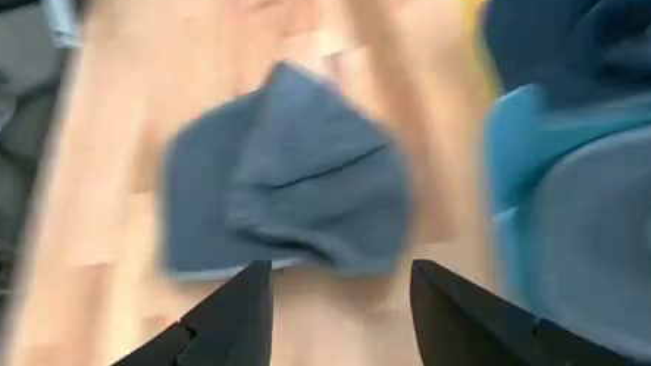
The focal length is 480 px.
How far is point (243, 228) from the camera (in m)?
0.396
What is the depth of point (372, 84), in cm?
47.4
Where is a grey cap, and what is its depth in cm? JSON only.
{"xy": [284, 191], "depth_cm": 42.2}
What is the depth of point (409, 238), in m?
0.385
